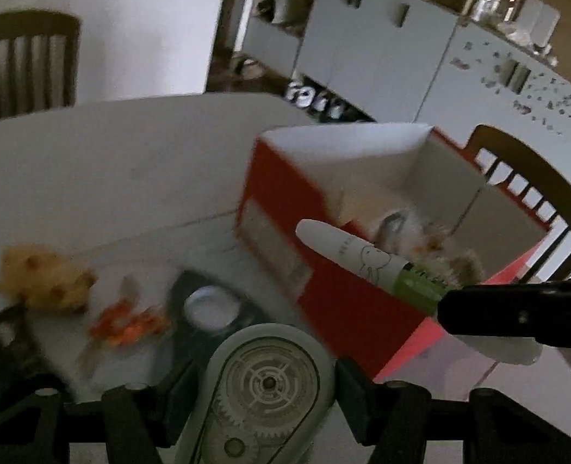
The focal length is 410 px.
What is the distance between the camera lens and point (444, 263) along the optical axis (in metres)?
0.404

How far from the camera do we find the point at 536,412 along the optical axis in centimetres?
32.8

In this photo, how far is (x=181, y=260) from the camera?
360 millimetres

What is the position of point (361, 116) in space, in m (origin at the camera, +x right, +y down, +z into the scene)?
(0.492, -0.748, 2.520)

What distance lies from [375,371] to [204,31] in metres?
1.310

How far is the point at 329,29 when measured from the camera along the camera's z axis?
2342 millimetres

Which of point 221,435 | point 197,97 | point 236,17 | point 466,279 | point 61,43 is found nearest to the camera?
point 221,435

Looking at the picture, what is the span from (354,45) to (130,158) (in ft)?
7.081

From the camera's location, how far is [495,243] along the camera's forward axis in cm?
45.9

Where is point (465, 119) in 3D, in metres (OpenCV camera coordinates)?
(0.908, -0.582, 1.868)

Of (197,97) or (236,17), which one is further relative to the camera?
(236,17)

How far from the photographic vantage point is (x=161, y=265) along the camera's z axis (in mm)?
348

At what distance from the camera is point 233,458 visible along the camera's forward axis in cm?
12.1

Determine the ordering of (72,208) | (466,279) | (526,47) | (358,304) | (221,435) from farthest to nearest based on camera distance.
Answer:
1. (526,47)
2. (466,279)
3. (72,208)
4. (358,304)
5. (221,435)

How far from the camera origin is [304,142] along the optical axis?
386 mm

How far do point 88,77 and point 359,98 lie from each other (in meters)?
1.659

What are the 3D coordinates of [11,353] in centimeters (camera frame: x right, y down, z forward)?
(-18.2, 7.7, 21.6)

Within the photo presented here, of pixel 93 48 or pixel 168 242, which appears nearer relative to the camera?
pixel 168 242

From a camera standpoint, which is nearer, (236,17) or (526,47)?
(526,47)

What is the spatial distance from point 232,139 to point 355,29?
6.719ft

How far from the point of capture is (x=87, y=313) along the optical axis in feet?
0.946

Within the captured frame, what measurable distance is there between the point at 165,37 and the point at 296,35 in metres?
1.645

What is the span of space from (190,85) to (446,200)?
115.1cm
